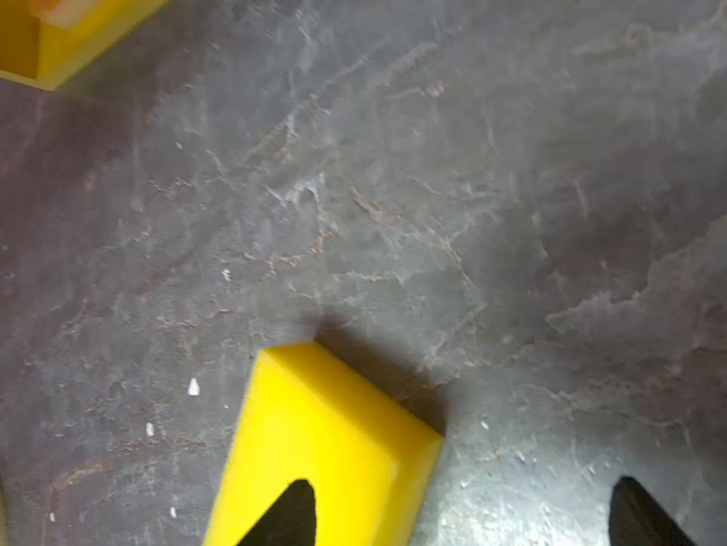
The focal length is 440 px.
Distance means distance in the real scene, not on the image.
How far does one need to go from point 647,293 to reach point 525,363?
4.1 cm

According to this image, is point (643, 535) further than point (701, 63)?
No

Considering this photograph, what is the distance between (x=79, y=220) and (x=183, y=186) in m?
0.12

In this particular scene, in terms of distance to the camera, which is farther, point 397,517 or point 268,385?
point 268,385

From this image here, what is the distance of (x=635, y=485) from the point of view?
7.8 centimetres

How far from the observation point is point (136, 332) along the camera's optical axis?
28.8 cm

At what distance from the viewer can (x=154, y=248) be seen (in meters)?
0.28

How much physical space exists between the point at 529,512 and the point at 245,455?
10.3cm

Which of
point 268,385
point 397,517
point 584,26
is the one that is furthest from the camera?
point 268,385

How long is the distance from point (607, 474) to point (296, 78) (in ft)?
0.61

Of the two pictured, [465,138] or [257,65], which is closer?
[465,138]

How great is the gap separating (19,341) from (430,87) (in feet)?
1.30

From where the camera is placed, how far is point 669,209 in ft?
0.33

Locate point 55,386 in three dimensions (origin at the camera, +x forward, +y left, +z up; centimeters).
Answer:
(35.9, 20.6, -7.3)

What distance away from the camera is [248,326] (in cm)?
22.0

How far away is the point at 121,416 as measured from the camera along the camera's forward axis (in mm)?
296

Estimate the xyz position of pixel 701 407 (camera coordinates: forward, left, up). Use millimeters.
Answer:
(95, -85, -32)

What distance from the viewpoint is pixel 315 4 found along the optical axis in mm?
194

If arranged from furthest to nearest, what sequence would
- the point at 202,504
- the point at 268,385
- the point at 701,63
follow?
1. the point at 202,504
2. the point at 268,385
3. the point at 701,63

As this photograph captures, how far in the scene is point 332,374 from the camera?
0.17m

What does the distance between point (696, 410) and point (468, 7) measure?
13.6cm

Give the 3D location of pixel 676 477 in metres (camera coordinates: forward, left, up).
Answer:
(0.099, -0.080, -0.049)

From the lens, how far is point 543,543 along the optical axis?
0.12m
